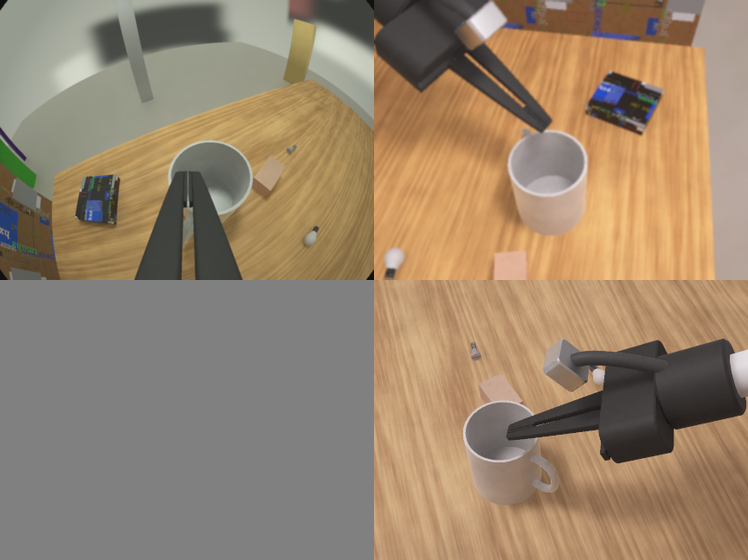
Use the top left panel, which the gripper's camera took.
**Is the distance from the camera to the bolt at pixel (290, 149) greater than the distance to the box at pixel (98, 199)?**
Yes.

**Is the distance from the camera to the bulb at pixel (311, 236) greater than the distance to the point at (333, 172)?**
No.

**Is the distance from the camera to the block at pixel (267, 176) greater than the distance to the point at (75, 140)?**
No.

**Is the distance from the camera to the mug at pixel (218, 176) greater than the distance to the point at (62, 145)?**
No.

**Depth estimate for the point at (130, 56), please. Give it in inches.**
49 in.

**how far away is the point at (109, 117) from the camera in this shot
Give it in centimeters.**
157 cm.

